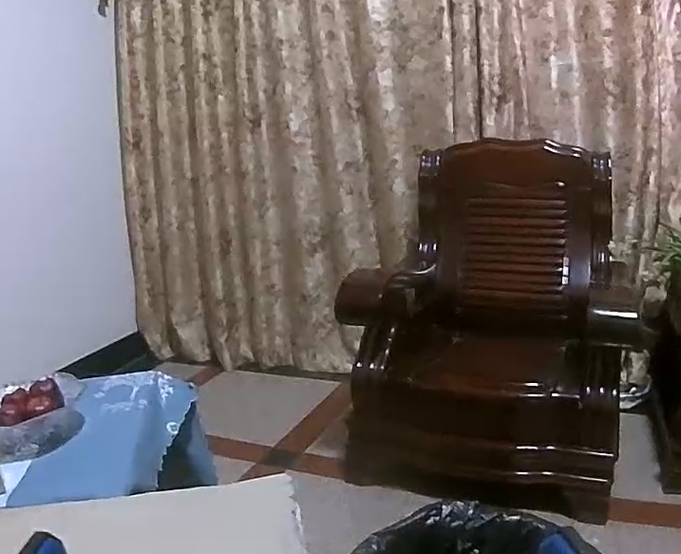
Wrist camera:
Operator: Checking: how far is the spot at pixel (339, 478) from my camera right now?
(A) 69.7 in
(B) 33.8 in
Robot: A
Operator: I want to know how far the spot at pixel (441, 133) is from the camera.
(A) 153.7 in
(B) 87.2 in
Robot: B
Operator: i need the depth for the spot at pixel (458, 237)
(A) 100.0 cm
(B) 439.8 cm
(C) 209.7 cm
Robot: C
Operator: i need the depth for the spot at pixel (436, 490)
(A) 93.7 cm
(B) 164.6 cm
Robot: B
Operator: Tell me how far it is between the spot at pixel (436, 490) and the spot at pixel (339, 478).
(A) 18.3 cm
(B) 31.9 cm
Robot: B
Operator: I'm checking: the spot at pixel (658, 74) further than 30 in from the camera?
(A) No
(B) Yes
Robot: B
